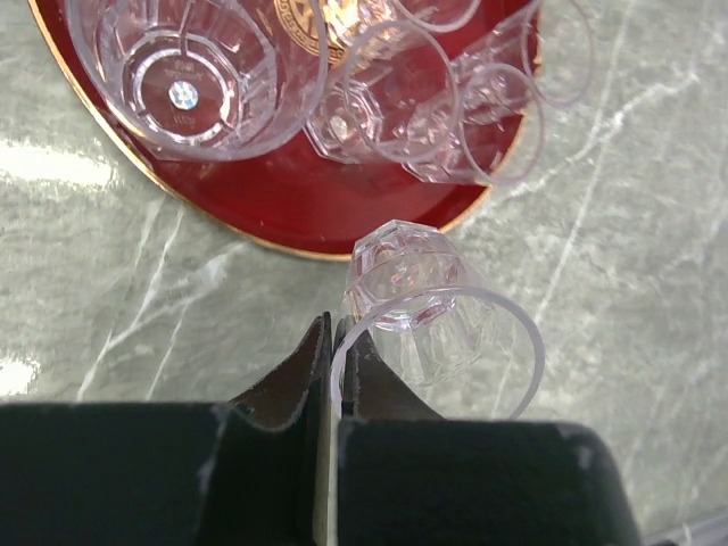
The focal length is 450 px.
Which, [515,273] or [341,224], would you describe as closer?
[341,224]

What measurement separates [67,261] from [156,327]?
52 millimetres

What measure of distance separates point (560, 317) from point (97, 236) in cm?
35.5

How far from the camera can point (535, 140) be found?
0.36 m

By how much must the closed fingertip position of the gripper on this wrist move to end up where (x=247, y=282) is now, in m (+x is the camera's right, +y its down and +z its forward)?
(-0.060, -0.014, 0.105)

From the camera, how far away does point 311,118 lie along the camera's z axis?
25.4 cm

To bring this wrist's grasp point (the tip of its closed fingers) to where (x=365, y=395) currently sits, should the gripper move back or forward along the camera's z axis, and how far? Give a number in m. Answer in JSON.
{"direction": "back", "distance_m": 0.066}

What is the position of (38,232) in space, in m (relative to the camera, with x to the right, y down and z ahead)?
(-0.151, -0.020, 0.205)

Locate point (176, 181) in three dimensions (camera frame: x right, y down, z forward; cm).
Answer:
(-9.1, -4.6, 21.7)

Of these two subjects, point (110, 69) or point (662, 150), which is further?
point (662, 150)

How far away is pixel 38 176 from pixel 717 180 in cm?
63.6

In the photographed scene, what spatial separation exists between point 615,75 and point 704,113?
0.16 metres

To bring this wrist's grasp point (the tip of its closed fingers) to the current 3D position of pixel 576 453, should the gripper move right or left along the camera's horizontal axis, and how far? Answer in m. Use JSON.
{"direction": "right", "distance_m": 0.021}

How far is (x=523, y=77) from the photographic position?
31.0 centimetres

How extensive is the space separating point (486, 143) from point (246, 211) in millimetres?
170

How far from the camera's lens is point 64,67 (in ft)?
0.60

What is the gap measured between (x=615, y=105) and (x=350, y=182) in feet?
0.95

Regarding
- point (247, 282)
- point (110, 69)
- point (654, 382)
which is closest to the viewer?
point (110, 69)

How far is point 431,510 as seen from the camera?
1.14 inches

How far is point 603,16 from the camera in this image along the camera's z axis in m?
0.38

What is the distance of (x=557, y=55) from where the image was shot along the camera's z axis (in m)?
0.36

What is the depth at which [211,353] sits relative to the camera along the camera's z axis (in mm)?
248

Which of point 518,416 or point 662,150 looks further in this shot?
point 662,150

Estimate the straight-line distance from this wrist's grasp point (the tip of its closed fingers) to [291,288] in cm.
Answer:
12.4

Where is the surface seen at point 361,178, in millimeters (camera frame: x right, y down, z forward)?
(-1, -61, 279)

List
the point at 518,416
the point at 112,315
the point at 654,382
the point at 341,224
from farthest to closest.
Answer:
the point at 654,382 → the point at 341,224 → the point at 112,315 → the point at 518,416

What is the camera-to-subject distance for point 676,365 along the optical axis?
19.58 inches
